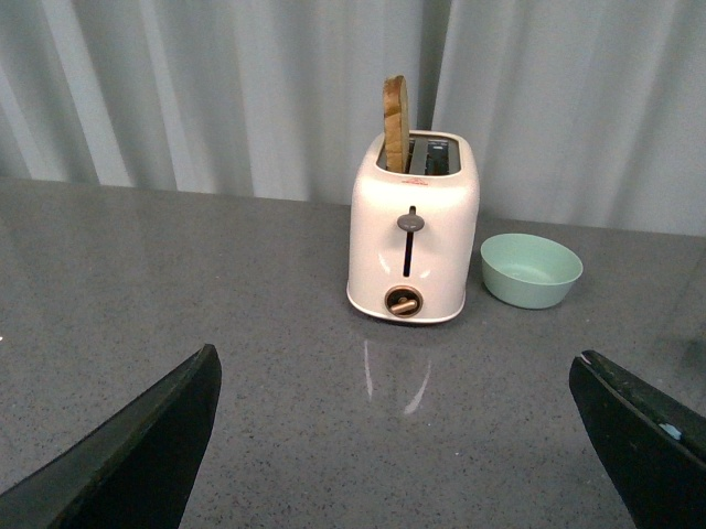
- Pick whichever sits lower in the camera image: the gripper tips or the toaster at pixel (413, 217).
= The gripper tips
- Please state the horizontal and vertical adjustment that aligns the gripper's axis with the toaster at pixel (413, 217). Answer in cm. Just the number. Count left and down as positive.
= (-4.5, 8.6)
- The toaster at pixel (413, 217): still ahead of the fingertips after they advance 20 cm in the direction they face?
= Yes
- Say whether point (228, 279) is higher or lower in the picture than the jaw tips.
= Higher
